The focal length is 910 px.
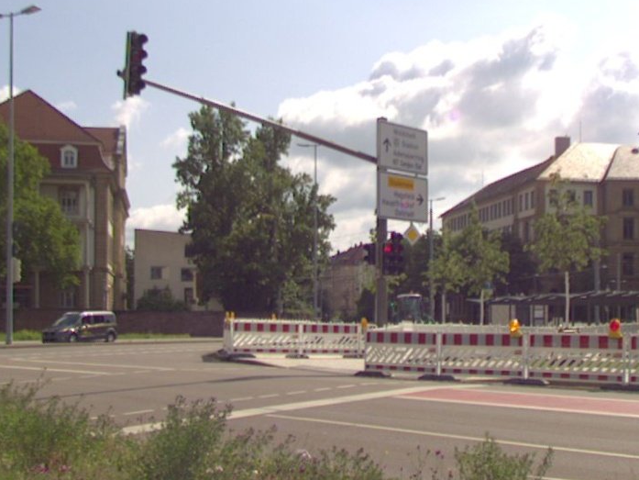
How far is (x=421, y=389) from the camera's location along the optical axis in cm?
1644

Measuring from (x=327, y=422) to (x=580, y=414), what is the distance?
353 cm

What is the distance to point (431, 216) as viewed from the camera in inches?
920

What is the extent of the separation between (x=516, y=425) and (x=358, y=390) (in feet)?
17.3

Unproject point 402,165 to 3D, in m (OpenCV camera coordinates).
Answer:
(2.09, -1.79, 23.13)

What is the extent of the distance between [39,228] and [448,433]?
6803cm

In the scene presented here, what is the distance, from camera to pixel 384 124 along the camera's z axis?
75.0ft

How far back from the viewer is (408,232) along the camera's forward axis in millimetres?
23210

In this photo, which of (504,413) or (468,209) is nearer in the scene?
(504,413)

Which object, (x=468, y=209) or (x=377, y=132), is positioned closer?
(x=377, y=132)

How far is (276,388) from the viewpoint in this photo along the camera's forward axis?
1691 cm

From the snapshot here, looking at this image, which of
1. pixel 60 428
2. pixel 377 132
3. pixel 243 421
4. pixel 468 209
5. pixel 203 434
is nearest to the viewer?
pixel 60 428

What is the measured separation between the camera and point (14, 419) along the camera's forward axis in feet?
28.7

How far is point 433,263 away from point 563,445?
3440 cm

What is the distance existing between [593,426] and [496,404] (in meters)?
2.73

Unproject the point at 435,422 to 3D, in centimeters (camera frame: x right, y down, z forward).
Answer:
(152, 231, 1177)

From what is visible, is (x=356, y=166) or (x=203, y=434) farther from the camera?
(x=356, y=166)

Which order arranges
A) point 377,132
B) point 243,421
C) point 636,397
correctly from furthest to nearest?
point 377,132 → point 636,397 → point 243,421

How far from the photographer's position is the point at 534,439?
10.3 m

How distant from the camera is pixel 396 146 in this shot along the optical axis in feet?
75.7

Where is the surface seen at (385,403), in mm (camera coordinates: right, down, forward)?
(1020, 2449, 13920)

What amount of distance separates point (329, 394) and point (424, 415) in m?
3.45

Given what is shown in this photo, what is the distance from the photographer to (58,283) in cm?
7593
